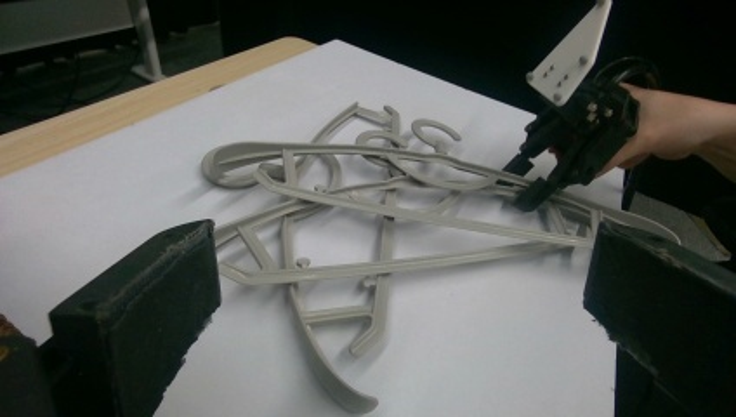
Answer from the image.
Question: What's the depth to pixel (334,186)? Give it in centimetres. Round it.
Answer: 38 centimetres

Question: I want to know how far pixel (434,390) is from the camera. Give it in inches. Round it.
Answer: 10 inches

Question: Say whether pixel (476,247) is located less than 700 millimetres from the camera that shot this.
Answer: yep

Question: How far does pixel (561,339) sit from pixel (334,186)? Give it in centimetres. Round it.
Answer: 24 centimetres

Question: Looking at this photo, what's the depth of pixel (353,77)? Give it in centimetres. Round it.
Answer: 58 centimetres

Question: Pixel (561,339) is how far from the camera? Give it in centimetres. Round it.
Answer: 29 centimetres

